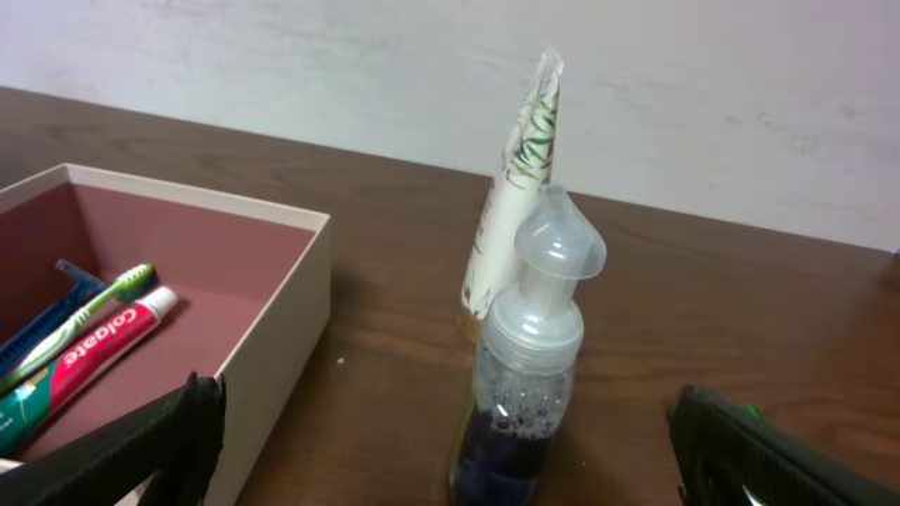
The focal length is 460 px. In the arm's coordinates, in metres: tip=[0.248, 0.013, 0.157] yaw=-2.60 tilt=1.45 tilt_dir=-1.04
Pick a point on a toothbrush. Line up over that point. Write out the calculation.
Toothbrush: at (130, 286)
Going straight down, the gripper lands: below the picture
Offset right in the picture ≈ -0.206 m
Offset up in the picture ≈ 0.185 m
Picture right, in the arm's axes = (cos(yaw), sin(yaw)) = (cos(-2.60), sin(-2.60)) = (-0.857, -0.516)
Picture up, in the arm's axes = (-sin(yaw), cos(yaw)) = (0.516, -0.857)
Move = offset right · picture right + offset up · picture up = -0.206 · (-0.857, -0.516) + 0.185 · (0.516, -0.857) = (0.272, -0.052) m
Goal = tip + move = (0.248, 0.013) + (0.272, -0.052) = (0.520, -0.039) m
Length of the move = √(0.272² + (-0.052)²) = 0.277 m
Lined up to begin with (within 0.02 m)? 0.277 ≥ 0.02, so no
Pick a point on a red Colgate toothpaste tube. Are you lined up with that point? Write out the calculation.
Red Colgate toothpaste tube: at (58, 381)
Going straight down, the gripper lands: below the picture
Offset right in the picture ≈ -0.202 m
Offset up in the picture ≈ 0.109 m
Picture right, in the arm's axes = (cos(yaw), sin(yaw)) = (cos(-2.60), sin(-2.60)) = (-0.857, -0.516)
Picture up, in the arm's axes = (-sin(yaw), cos(yaw)) = (0.516, -0.857)
Move = offset right · picture right + offset up · picture up = -0.202 · (-0.857, -0.516) + 0.109 · (0.516, -0.857) = (0.229, 0.011) m
Goal = tip + move = (0.248, 0.013) + (0.229, 0.011) = (0.477, 0.024) m
Length of the move = √(0.229² + 0.011²) = 0.229 m
Lined up (within 0.02 m)? 0.229 ≥ 0.02, so no
